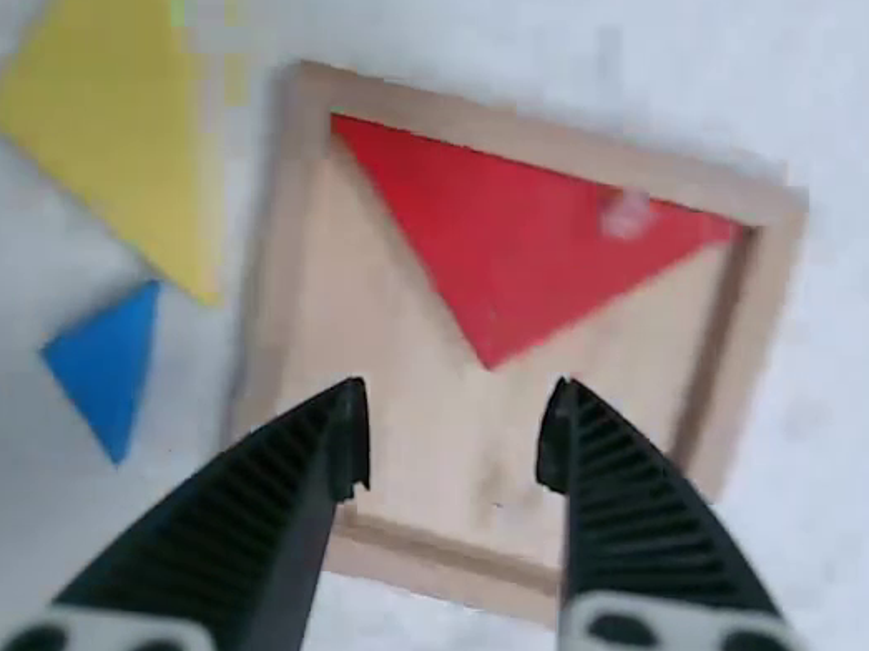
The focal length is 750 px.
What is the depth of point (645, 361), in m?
0.177
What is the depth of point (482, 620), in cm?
20.1
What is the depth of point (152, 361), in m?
0.183
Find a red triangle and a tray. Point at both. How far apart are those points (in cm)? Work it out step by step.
Red triangle: at (517, 249), depth ≈ 17.0 cm
Tray: at (434, 557), depth ≈ 19.2 cm
Offset in the image plane ≈ 8.0 cm
Depth offset = 19.2 - 17.0 = 2.2 cm
Distance = √(offset in the image plane² + depth offset²) = √(8.0² + 2.2²) = 8.3 cm
